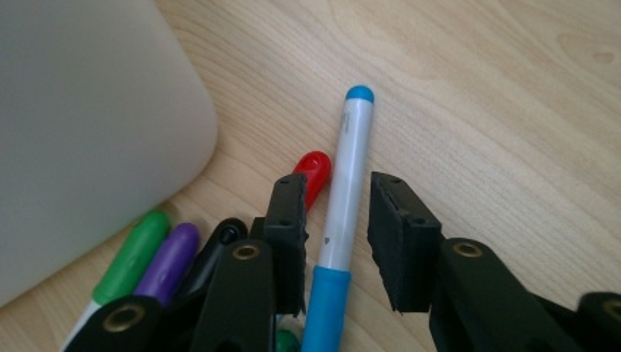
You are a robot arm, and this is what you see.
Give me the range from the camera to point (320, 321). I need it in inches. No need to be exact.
Somewhere near 5 inches.

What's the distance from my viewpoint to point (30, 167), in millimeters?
I'd say 83 millimeters.

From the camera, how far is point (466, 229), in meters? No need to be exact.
Looks like 0.15 meters.

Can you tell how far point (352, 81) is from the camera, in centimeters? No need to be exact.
Roughly 17 centimeters.

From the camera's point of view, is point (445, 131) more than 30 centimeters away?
no

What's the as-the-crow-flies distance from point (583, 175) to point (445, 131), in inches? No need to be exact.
The distance is about 3 inches.

